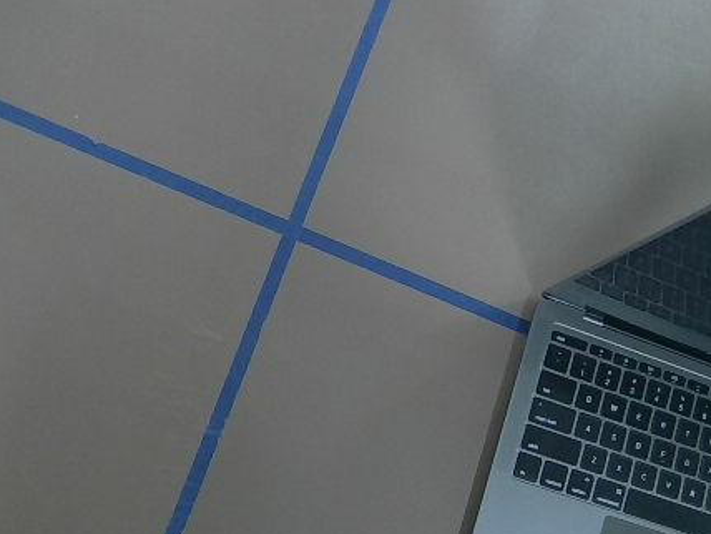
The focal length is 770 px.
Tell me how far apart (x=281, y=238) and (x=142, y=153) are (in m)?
0.10

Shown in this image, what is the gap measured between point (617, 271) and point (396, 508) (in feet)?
0.66

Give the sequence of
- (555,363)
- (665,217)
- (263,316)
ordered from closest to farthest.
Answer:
(263,316)
(555,363)
(665,217)

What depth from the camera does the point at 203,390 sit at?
475mm

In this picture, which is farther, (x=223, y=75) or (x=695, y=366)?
(x=695, y=366)

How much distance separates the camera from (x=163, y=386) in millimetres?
471

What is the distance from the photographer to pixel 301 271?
49.9 centimetres

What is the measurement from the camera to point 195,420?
18.57 inches

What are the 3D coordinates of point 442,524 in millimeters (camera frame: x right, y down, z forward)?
(57, 167, 495)

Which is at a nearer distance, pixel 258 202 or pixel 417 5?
pixel 258 202

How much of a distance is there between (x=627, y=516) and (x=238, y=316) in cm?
29.3

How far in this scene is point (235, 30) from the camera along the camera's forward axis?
51.2cm

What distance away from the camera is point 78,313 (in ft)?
1.53

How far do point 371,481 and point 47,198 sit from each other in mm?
269

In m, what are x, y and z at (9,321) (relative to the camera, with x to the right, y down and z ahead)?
(-0.208, 0.033, 0.457)

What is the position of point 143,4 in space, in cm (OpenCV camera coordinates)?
(-13.6, -16.9, 50.1)

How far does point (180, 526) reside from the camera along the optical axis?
461mm

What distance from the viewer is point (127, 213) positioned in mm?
481

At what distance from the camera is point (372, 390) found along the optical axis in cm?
49.8

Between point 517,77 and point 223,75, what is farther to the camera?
point 517,77

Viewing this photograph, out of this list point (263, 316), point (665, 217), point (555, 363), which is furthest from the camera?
point (665, 217)

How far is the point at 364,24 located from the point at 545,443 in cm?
30.7

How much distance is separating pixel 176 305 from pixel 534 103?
28.3 centimetres
